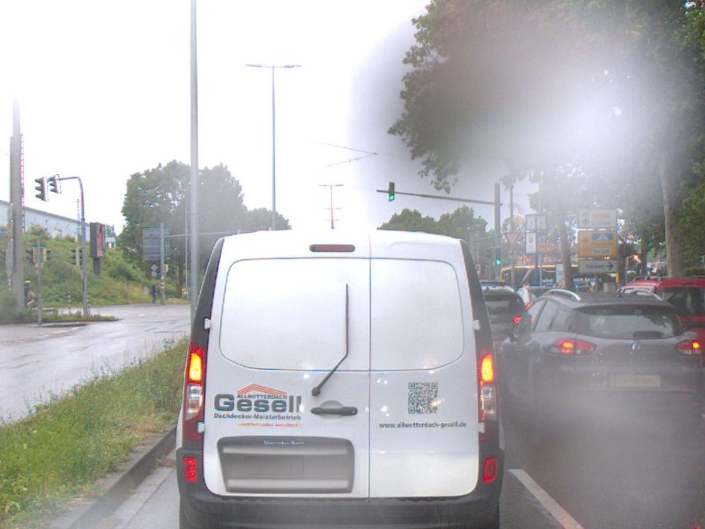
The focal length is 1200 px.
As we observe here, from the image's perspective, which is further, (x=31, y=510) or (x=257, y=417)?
(x=31, y=510)

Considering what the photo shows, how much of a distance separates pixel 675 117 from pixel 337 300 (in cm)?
2953

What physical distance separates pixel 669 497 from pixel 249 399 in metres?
7.09

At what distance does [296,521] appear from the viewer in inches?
231

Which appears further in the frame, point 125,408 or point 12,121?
point 12,121

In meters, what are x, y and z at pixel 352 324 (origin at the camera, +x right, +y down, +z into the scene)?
(0.00, 0.29, 6.00)

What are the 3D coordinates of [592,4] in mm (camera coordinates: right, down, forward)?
(3412, -3504, 16964)

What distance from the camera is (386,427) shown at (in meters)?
5.98

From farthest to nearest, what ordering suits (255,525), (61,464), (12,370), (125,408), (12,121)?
1. (12,121)
2. (12,370)
3. (125,408)
4. (61,464)
5. (255,525)

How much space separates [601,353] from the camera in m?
12.0

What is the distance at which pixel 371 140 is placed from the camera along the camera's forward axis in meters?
6.01

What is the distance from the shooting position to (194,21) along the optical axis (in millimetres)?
21297

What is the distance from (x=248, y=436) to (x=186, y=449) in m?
0.32

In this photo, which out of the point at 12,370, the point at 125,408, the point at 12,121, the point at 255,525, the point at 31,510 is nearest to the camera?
the point at 255,525

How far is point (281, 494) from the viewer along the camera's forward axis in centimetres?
595

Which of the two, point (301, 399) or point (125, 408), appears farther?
point (125, 408)

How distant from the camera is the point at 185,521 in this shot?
19.3 ft

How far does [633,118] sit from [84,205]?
2924 cm

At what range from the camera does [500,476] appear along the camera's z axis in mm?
6039

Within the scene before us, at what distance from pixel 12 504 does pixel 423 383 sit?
9.24 feet

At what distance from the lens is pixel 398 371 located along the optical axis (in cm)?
602

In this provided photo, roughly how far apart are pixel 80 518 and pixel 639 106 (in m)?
29.6

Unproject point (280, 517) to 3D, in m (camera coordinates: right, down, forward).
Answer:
(-0.35, 1.18, 5.87)
